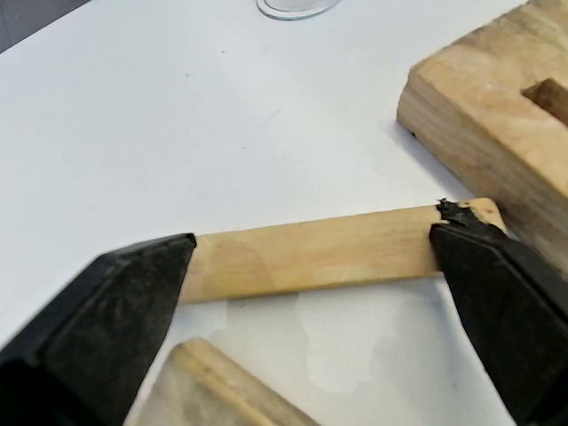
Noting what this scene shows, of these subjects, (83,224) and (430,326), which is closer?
(430,326)

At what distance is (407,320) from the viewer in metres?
0.101

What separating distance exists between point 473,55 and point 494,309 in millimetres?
109

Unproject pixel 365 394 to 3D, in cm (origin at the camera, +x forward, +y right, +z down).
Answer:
(9.6, 2.3, 6.0)

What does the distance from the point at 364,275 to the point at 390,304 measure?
0.052ft

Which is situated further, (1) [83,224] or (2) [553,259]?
(1) [83,224]

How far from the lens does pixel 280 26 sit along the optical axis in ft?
0.607

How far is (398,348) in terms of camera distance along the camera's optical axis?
9.9 centimetres

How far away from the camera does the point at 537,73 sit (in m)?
0.106

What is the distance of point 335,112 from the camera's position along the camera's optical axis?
0.146m

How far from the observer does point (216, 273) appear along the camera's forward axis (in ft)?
0.360

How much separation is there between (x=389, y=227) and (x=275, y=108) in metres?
0.097

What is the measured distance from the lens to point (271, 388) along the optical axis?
9.9 cm

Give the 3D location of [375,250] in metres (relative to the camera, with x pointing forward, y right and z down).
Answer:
(0.104, 0.029, 0.009)

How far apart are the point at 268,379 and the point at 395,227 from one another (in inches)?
2.98

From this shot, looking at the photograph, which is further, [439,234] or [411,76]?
[411,76]

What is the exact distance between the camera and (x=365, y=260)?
10.3 centimetres

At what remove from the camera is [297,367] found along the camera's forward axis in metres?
0.101

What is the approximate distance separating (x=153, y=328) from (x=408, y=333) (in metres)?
0.085

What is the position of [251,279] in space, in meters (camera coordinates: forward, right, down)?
(0.107, -0.020, 0.021)

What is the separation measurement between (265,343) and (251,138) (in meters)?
0.104
